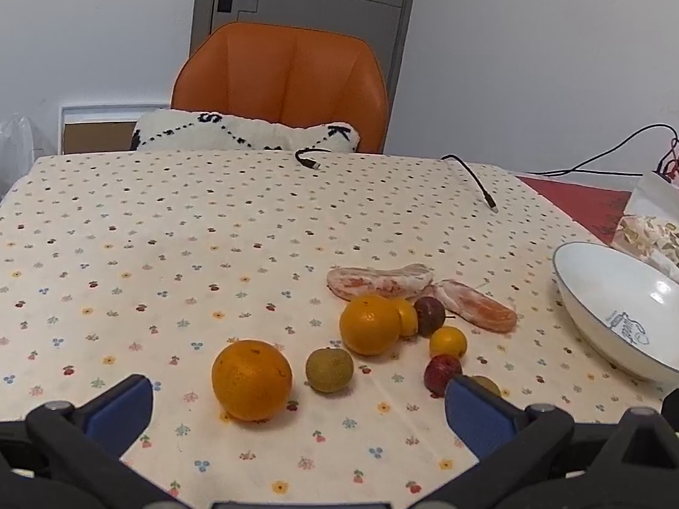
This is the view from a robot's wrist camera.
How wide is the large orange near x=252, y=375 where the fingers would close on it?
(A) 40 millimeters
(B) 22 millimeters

(A) 40 millimeters

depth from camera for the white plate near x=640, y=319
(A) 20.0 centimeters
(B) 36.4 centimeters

(B) 36.4 centimeters

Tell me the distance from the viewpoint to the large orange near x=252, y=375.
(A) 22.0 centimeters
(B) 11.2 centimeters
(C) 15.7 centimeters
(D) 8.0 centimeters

(A) 22.0 centimeters

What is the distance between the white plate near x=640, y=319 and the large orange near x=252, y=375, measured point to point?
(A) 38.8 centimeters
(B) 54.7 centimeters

(A) 38.8 centimeters

